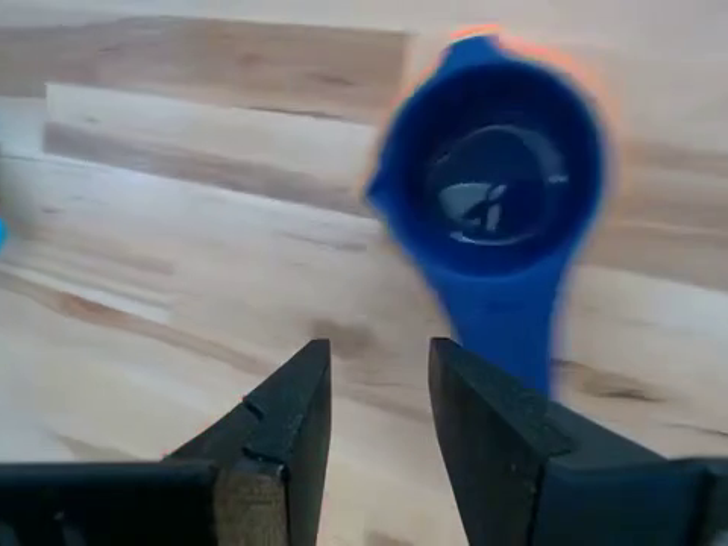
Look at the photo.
Input: Which one's further back, the spot at pixel (117, 373) or the dark blue measuring cup at (496, 167)?
Output: The spot at pixel (117, 373).
Input: What's the camera depth reading for the spot at pixel (407, 225)?
Output: Around 0.190 meters.
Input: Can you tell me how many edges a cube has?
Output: Twelve edges
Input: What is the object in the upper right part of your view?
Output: A blue measuring cup
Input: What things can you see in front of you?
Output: A blue measuring cup with a handle on a striped wooden surface, part of a bright blue object at the left edge, and your black gripper fingers.
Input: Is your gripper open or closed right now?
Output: It's open
